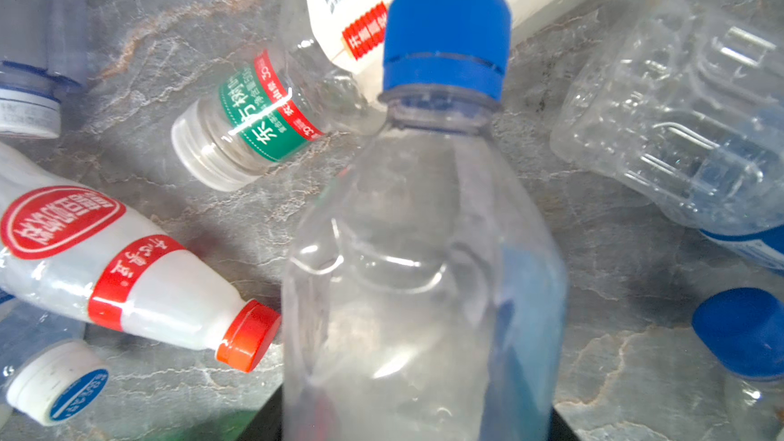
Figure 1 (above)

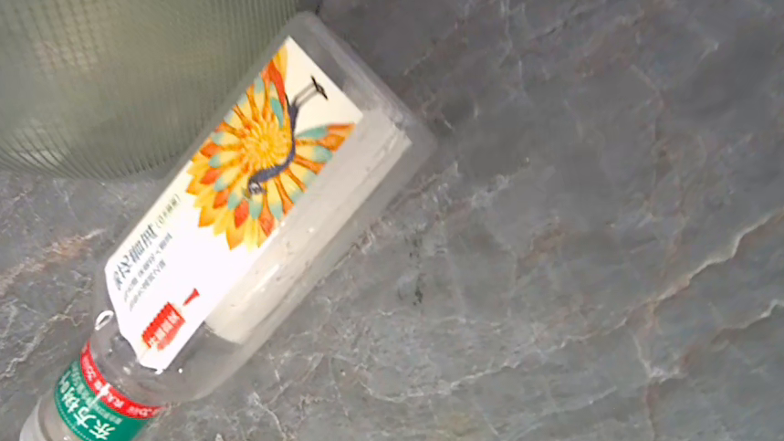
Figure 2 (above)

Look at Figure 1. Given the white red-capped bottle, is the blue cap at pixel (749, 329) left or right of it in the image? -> right
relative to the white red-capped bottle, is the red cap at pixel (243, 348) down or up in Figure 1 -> down
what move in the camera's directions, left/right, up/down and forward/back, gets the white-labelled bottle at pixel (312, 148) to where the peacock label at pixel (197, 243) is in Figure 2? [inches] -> 1.5 to the left / 1.1 down / 0.6 forward
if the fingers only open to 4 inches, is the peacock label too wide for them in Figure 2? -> No
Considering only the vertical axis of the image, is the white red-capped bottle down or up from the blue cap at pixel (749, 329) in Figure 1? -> up
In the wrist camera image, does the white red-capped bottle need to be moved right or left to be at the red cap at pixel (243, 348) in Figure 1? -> right
